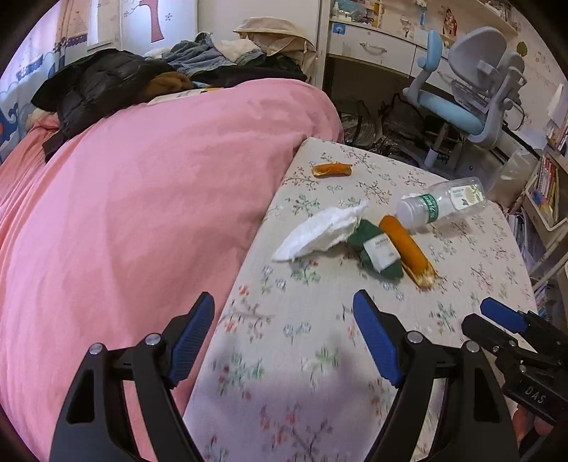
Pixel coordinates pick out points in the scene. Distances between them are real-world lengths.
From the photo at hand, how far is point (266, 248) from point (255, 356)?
0.11 meters

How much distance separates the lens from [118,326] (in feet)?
0.40

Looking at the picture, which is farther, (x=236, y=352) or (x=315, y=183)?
(x=315, y=183)

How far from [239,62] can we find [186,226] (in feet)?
2.36

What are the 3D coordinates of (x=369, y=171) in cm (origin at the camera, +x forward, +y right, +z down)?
(33.2, 14.2, -11.1)

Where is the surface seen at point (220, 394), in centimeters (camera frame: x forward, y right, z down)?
(12.9, -4.7, 11.7)

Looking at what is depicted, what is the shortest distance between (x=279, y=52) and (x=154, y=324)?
0.99 meters

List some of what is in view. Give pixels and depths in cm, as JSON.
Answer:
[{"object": "orange wrapper", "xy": [407, 246], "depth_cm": 21.1}, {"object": "floral sheet", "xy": [320, 355], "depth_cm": 15.7}, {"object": "pink duvet", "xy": [142, 213], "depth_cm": 18.0}, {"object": "green packet", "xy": [376, 248], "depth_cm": 19.8}, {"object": "white tissue", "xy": [320, 231], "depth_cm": 20.8}]

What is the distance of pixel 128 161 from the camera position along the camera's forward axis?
226 mm

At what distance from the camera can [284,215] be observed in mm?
249

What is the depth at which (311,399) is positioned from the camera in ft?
0.43

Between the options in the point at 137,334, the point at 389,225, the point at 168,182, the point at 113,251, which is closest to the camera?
the point at 137,334

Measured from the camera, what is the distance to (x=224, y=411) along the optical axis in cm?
12.0

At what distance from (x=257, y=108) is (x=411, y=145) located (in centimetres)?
116.5

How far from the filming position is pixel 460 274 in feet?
0.70

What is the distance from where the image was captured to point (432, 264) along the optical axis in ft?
0.73

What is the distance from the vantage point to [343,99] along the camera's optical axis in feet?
4.31

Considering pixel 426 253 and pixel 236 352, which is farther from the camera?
pixel 426 253
